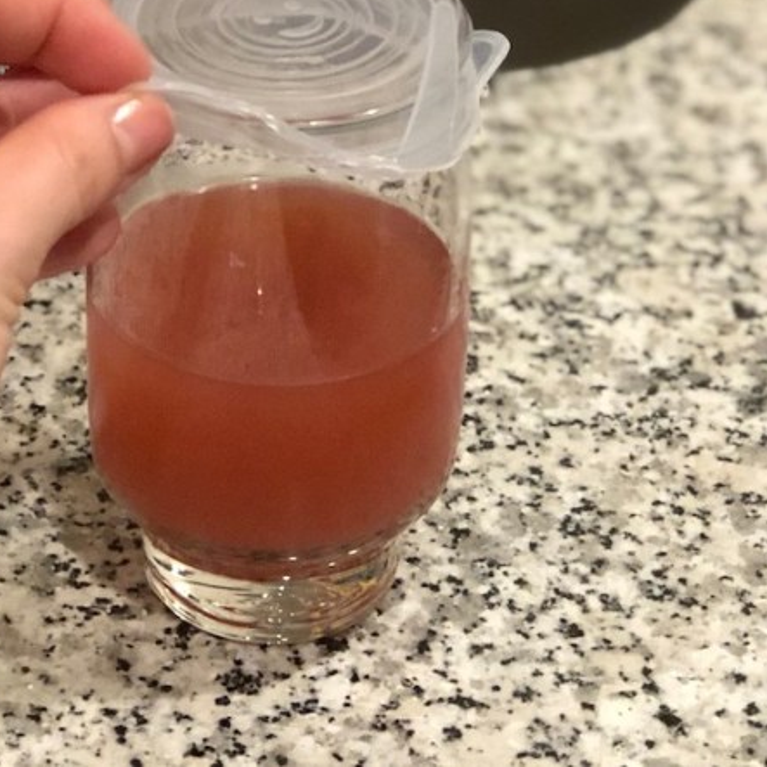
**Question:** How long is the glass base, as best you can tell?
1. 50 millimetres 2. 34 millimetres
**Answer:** 1. 50 millimetres

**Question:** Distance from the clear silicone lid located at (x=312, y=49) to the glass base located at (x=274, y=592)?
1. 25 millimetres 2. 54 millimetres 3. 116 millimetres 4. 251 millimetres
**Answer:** 3. 116 millimetres

